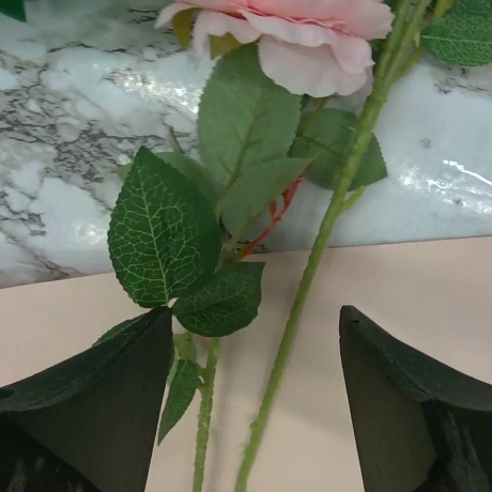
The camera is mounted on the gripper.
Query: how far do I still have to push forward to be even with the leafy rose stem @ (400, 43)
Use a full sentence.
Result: In the pointing direction, the distance still to close between the jaws and the leafy rose stem @ (400, 43) is 7.5 cm.
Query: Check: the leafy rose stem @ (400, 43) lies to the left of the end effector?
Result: No
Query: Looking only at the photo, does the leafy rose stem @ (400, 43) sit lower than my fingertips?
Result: No.
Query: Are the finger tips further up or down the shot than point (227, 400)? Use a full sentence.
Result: In the shot, the finger tips appear further up.
